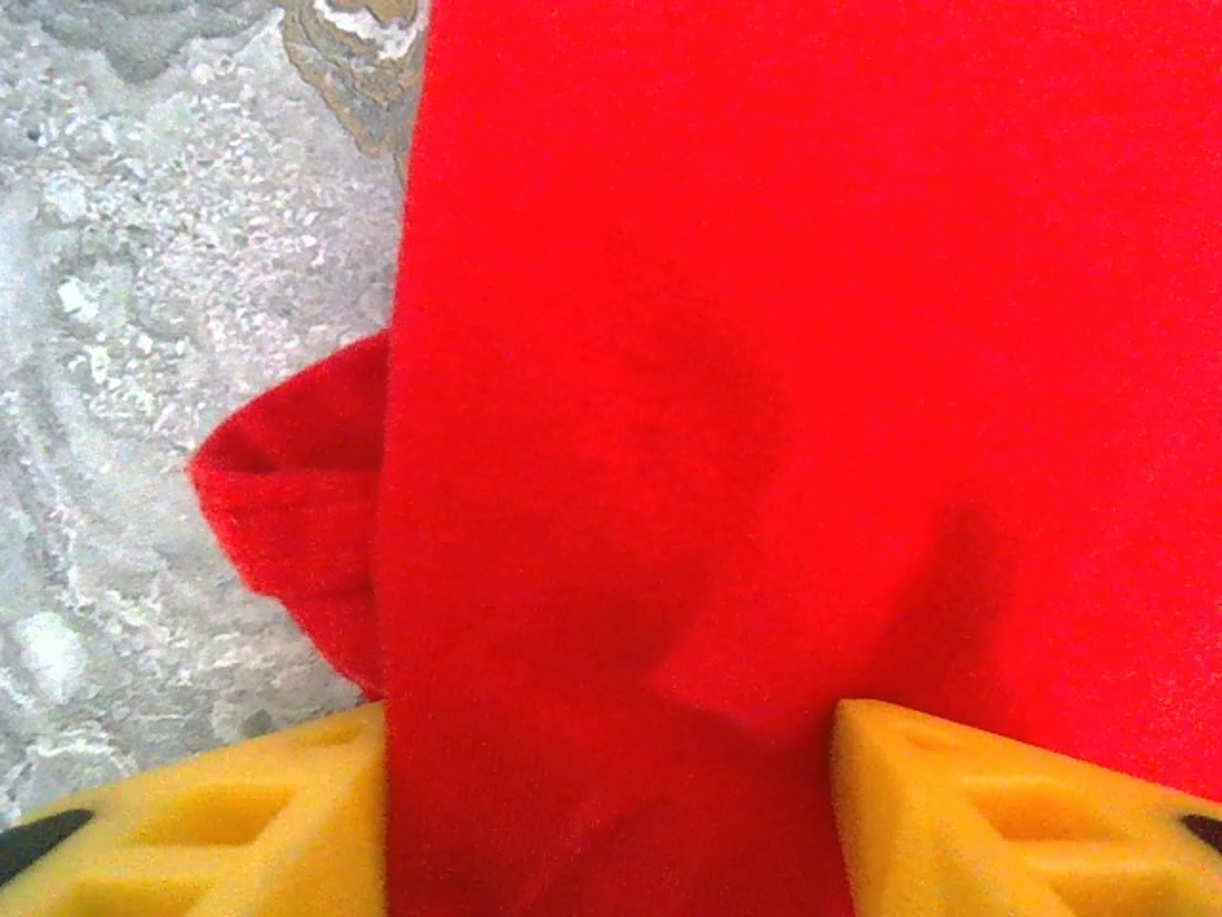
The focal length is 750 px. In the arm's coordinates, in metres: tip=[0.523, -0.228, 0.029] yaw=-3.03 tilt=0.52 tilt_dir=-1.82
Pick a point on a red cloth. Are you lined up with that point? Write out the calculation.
Red cloth: pixel (804, 383)
Where the gripper would land: (630, 741)
Error right in the picture ≈ 0.020 m
Error up in the picture ≈ 0.044 m
Picture right, in the arm's axes = (cos(yaw), sin(yaw)) = (cos(-3.03), sin(-3.03)) = (-0.994, -0.111)
Picture up, in the arm's axes = (-sin(yaw), cos(yaw)) = (0.111, -0.994)
Move = error right * picture right + error up * picture up = 0.020 * (-0.994, -0.111) + 0.044 * (0.111, -0.994) = (-0.015, -0.046) m
Goal = tip + move = (0.523, -0.228) + (-0.015, -0.046) = (0.508, -0.274) m
Distance to move = sqrt((-0.015)^2 + (-0.046)^2) = 0.048 m
Lined up (within 0.02 m)? 0.048 >= 0.02, so no
